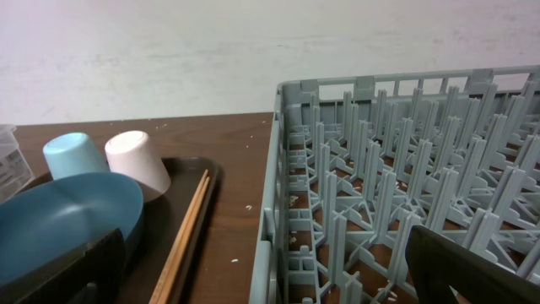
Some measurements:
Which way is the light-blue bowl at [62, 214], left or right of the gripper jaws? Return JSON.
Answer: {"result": "left"}
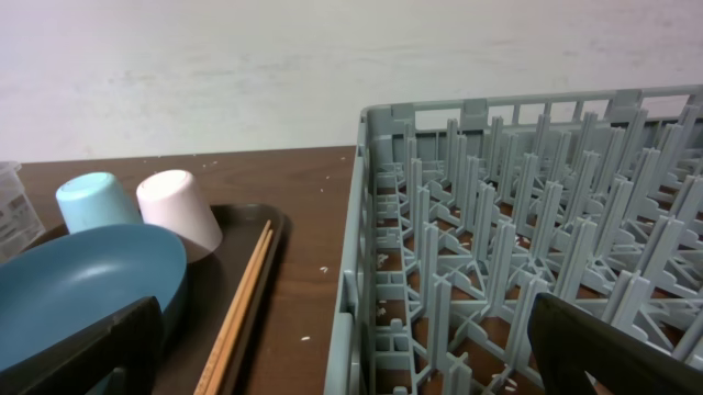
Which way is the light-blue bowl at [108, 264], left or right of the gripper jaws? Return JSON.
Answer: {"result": "left"}
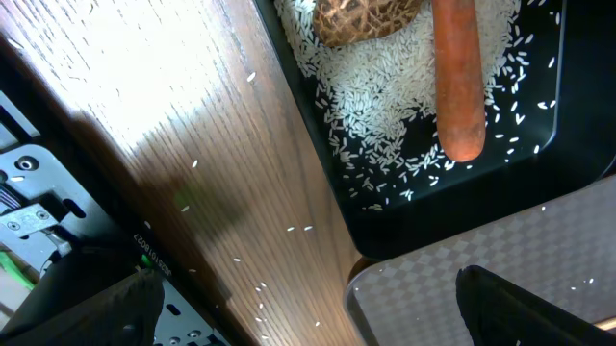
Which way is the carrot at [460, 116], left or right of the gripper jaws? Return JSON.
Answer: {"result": "right"}
